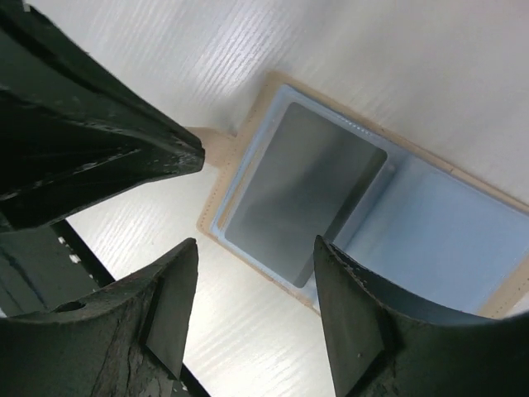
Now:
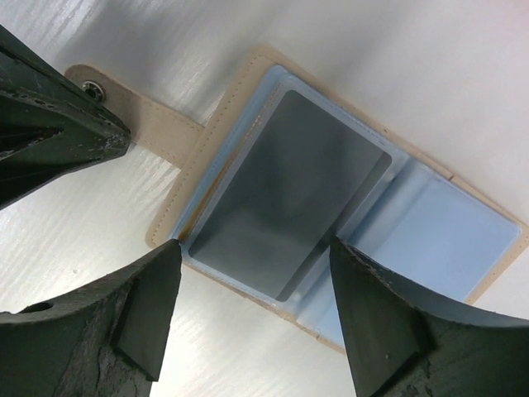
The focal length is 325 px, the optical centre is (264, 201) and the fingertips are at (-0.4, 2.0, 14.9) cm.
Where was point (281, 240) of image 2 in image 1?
[295, 227]
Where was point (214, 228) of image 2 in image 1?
[242, 216]
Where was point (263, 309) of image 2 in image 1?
[285, 294]
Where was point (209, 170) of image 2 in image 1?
[238, 170]
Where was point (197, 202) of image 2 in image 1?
[230, 195]
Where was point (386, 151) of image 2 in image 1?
[380, 147]
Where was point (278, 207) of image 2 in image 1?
[290, 198]
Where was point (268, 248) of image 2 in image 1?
[285, 235]
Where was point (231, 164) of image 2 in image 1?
[252, 164]
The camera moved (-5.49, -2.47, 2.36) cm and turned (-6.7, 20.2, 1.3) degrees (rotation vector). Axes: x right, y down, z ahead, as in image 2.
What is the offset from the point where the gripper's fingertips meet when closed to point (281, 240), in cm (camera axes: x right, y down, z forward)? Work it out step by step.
In image 1: (295, 227)
Lens distortion: small
Without the rotation = (295, 227) rotated by (6.7, -20.2, -1.3) degrees = (179, 189)
Parallax in x = 179 - 281 = -102 px
Pixels from centre = 179 - 264 = -85 px
Depth = (focal length · move right - pixels from centre · move ahead) / parallax = (325 · (-5.49) - (-85) · 2.36) / (-102) = (-1784.25 - (-200.6)) / (-102) = -1583.65 / (-102) = 15.5 cm
Right of the camera = (x - centre x) · depth / focal length = (281 - 264) · 15.5 / 325 = 0.8 cm
Down from the camera = (y - centre y) · depth / focal length = (240 - 201) · 15.5 / 325 = 1.9 cm
Offset = (right, down, depth) - fingertips = (0.8, 1.9, 15.5) - (-0.4, 2.0, 14.9) = (1.2, -0.1, 0.6) cm
Between the fingers? yes
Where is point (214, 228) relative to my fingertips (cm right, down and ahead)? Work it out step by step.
In image 1: (242, 216)
Lens distortion: small
Without the rotation = (242, 216) rotated by (6.7, -20.2, -1.3) degrees = (118, 179)
Parallax in x = 118 - 214 = -96 px
Pixels from centre = 118 - 264 = -146 px
Depth = (focal length · move right - pixels from centre · move ahead) / parallax = (325 · (-5.49) - (-146) · 2.36) / (-96) = (-1784.25 - (-344.56)) / (-96) = -1439.69 / (-96) = 15.0 cm
Right of the camera = (x - centre x) · depth / focal length = (214 - 264) · 15.0 / 325 = -2.3 cm
Down from the camera = (y - centre y) · depth / focal length = (228 - 201) · 15.0 / 325 = 1.2 cm
Offset = (right, down, depth) - fingertips = (-2.3, 1.2, 15.0) - (-0.4, 2.0, 14.9) = (-1.9, -0.8, 0.1) cm
Between the fingers? maybe
